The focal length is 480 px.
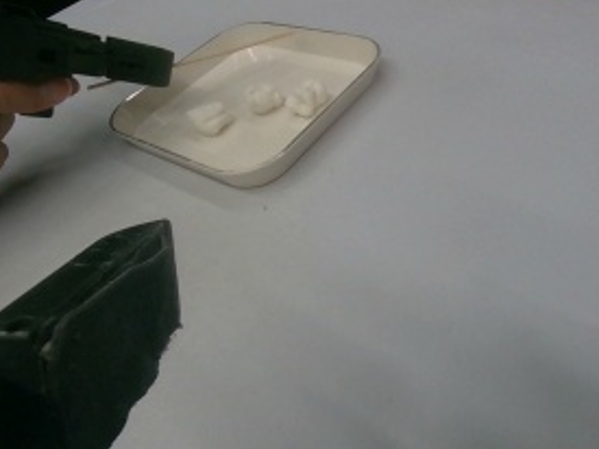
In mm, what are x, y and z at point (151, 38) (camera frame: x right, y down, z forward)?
(-139, -177, 462)

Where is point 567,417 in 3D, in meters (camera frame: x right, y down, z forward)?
(0.091, 0.066, 0.153)

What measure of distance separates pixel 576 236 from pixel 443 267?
0.198 feet

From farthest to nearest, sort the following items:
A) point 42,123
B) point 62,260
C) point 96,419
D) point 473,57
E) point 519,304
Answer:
point 42,123 > point 473,57 > point 62,260 > point 519,304 > point 96,419

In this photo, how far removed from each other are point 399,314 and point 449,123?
0.131 meters

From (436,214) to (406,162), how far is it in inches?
1.69

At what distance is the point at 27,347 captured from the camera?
59mm

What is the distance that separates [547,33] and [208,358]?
29.9 cm

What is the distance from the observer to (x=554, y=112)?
9.99 inches

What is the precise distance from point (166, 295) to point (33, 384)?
2.5cm

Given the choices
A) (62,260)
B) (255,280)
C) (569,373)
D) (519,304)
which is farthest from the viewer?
(62,260)

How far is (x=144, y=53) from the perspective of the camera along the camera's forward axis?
0.301 metres

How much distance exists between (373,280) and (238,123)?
0.161 metres

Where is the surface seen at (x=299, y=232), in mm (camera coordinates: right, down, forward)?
(1, 4, 244)

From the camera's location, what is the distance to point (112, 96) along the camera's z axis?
0.397m

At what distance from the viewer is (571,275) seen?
7.35 inches

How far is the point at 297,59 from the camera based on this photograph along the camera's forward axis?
0.360 meters

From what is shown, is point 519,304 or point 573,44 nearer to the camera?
point 519,304

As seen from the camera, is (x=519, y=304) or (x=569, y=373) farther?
(x=519, y=304)

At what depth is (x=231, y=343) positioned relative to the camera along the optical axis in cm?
21.1

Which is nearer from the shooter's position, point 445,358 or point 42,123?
point 445,358

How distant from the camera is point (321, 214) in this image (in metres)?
0.248

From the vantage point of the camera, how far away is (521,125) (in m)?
0.254
